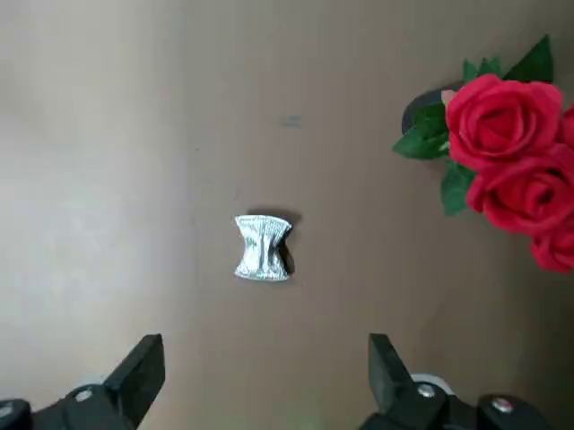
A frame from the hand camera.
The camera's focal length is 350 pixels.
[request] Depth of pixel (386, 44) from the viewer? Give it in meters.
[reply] I'd estimate 0.542 m.
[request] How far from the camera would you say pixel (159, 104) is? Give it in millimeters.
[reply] Pixel (159, 104) sits about 562 mm away.
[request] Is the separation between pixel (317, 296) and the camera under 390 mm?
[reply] Nope
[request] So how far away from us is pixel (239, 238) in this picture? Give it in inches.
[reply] Maybe 24.0 in.
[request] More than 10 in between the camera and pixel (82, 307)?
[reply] Yep
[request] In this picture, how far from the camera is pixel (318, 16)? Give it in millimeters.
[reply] Close to 534 mm.
